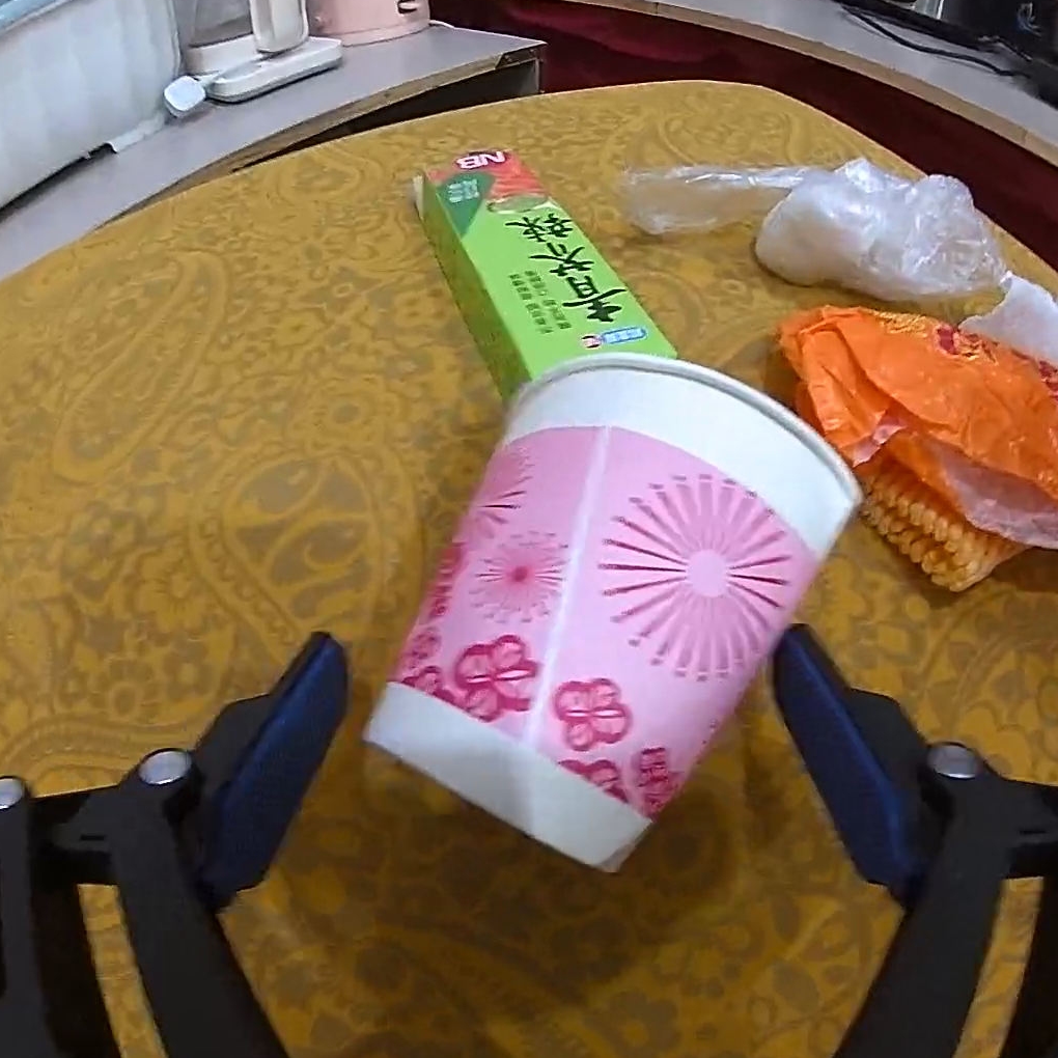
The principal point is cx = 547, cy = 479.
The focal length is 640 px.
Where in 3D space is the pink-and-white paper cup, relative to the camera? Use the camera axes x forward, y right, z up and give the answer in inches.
(4.0, 0.5, -0.5)

